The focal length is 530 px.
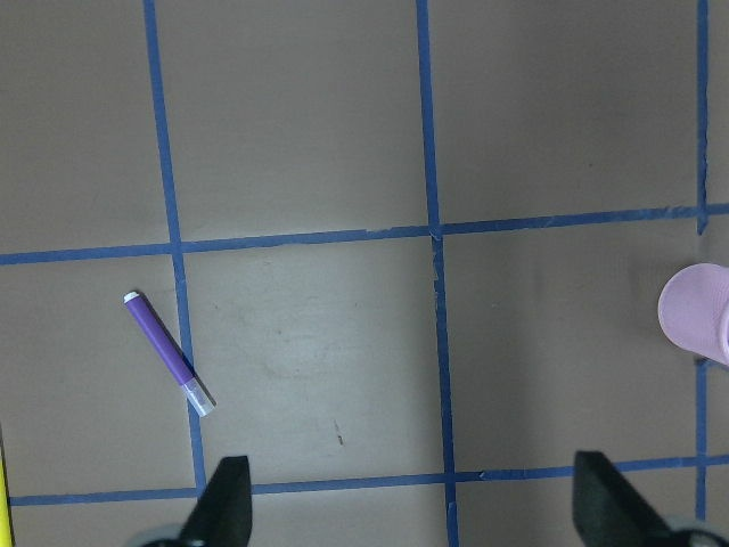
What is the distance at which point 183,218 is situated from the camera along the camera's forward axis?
490 mm

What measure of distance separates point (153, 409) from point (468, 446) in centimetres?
30.6

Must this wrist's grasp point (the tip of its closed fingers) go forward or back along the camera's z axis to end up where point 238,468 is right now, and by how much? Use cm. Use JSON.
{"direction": "back", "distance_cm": 2.6}

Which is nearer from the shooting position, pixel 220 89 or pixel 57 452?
pixel 220 89

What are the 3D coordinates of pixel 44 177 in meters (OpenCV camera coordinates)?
(-0.299, -0.091, 0.488)

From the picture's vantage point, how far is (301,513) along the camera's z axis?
1.701ft

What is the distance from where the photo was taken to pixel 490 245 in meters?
0.486

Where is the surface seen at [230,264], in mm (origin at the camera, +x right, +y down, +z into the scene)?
(-128, -10, 493)

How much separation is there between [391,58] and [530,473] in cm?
40.9

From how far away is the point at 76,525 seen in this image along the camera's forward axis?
20.66 inches

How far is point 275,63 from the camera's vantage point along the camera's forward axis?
473mm

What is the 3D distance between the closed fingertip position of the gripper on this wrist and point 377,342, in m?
0.338

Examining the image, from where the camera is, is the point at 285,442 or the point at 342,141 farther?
the point at 285,442

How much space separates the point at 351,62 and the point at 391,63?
36 mm

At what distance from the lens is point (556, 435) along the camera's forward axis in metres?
0.505

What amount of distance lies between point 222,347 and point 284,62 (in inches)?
10.55

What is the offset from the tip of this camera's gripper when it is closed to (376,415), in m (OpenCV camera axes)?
(-0.004, 0.077, 0.346)

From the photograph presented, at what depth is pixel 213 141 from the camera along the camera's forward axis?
0.481m

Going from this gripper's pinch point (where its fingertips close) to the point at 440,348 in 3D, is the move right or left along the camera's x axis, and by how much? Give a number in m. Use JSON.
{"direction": "right", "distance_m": 0.056}

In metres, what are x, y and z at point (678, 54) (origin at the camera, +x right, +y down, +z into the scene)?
(0.275, -0.196, 0.465)

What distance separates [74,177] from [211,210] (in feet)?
0.426

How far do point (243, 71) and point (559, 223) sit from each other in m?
0.318

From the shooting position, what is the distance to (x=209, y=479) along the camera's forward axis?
0.516 m

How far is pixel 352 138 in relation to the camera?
0.478m

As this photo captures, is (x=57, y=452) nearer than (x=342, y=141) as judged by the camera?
No
